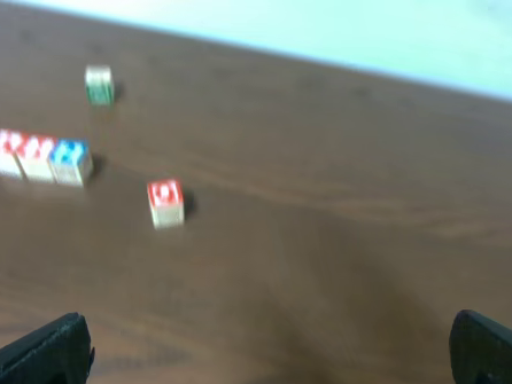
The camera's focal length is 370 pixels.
How much does the cube at [164, 189] measure along its longest side? [cm] Don't use digits.
Answer: Five centimetres
I'm about to grab the cube at [164, 189]. How wide is it? [cm] Don't use digits.
Answer: Three centimetres
